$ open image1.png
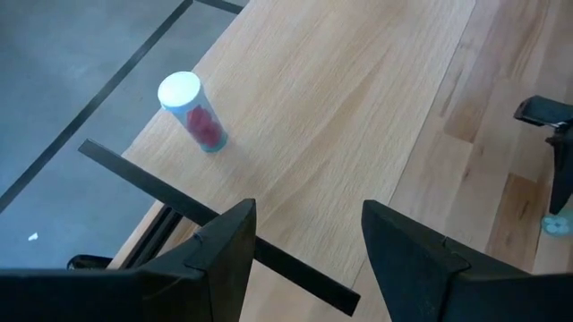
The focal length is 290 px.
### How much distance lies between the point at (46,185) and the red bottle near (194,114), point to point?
Roughly 1.64 m.

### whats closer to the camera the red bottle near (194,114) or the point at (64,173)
The red bottle near (194,114).

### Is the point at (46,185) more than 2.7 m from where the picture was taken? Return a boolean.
False

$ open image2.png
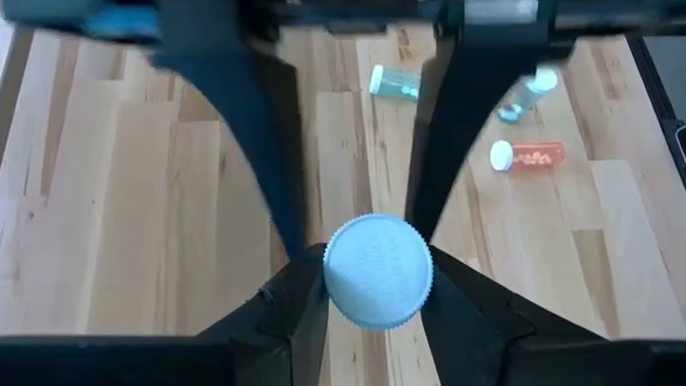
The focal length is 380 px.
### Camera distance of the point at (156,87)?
Roughly 0.35 m.

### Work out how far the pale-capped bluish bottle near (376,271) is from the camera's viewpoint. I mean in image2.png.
Roughly 0.09 m.

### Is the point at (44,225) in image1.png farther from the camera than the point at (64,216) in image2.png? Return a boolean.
True

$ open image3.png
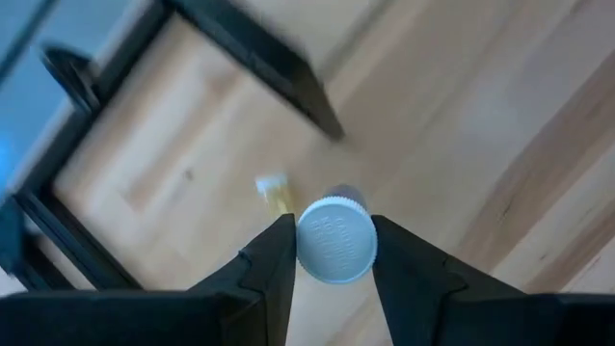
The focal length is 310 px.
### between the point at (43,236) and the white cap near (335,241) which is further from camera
The point at (43,236).

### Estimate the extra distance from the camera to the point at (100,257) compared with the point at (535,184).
Roughly 0.06 m.

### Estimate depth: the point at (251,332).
Roughly 0.05 m.

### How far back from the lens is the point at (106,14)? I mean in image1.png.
Roughly 1.85 m.

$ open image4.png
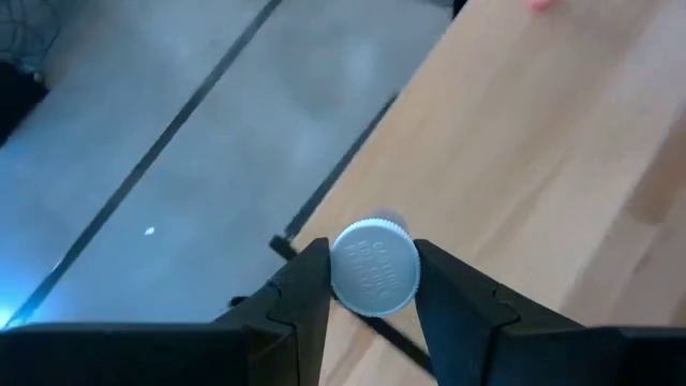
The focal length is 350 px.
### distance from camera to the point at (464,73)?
Roughly 0.31 m.

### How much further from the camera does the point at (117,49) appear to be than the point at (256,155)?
Roughly 0.45 m.

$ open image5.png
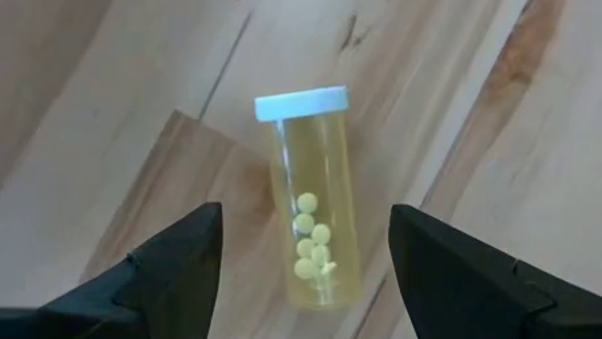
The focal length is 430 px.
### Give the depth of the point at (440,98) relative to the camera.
Roughly 0.16 m.

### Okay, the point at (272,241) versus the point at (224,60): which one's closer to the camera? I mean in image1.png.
The point at (272,241).

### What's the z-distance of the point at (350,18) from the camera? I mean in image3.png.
Roughly 0.27 m.

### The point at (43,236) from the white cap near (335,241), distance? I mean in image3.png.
Roughly 0.36 m.

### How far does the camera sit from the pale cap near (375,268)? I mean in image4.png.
Roughly 0.09 m.

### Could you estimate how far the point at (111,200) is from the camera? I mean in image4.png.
Roughly 1.64 m.

